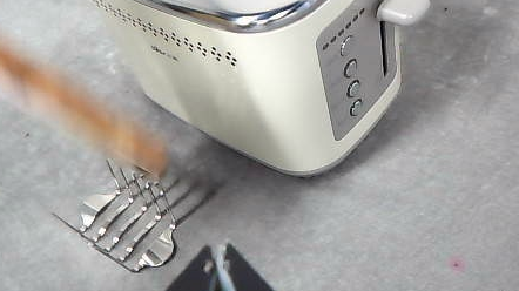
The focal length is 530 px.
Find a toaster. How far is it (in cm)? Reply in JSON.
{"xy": [245, 18], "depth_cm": 31.9}
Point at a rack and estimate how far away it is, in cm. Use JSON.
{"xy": [132, 217], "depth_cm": 48.0}
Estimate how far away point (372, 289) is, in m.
0.378
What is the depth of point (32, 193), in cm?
53.4
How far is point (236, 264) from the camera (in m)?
0.115
